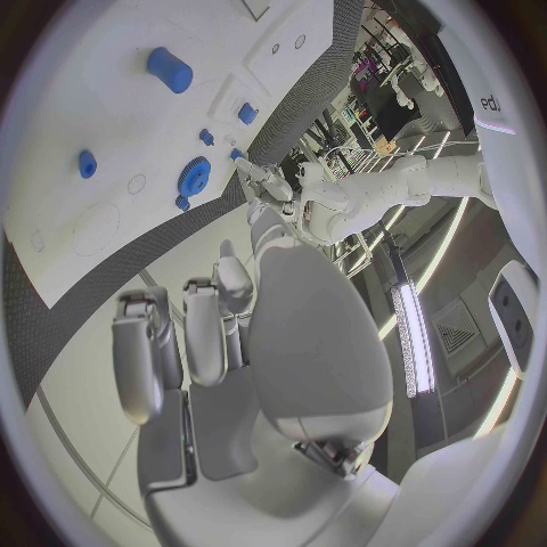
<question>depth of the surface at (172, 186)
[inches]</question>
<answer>About 7.7 in.</answer>
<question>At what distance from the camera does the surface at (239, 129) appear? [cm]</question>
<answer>It's 22.7 cm away.</answer>
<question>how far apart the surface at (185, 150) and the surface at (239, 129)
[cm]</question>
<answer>Roughly 11.4 cm in a straight line.</answer>
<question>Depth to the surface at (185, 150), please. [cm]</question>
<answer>Maybe 16.6 cm.</answer>
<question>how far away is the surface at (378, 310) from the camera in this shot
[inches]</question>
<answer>Looks like 91.9 in.</answer>
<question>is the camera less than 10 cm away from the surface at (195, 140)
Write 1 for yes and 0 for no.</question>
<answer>0</answer>
